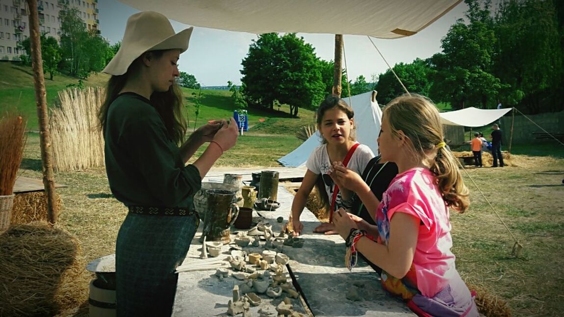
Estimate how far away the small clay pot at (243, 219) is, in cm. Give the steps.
Edges: (243, 206), (243, 229)
True span ≈ 14.9 cm
Apparent span = 229 - 206 = 23 px
Focal length ≈ 400 px
Distance = focal length · true span / apparent span = 400 · 14.9 / 23 = 259.1 cm
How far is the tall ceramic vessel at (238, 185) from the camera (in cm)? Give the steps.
Edges: (237, 174), (239, 206)
True span ≈ 23.6 cm
Apparent span = √((239 - 237)² + (206 - 174)²) = 32 px
Distance = focal length · true span / apparent span = 400 · 23.6 / 32 = 295.0 cm
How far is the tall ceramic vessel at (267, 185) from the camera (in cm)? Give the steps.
Edges: (270, 170), (267, 198)
True span ≈ 23.1 cm
Apparent span = √((270 - 267)² + (198 - 170)²) = 28 px
Distance = focal length · true span / apparent span = 400 · 23.1 / 28 = 330.0 cm
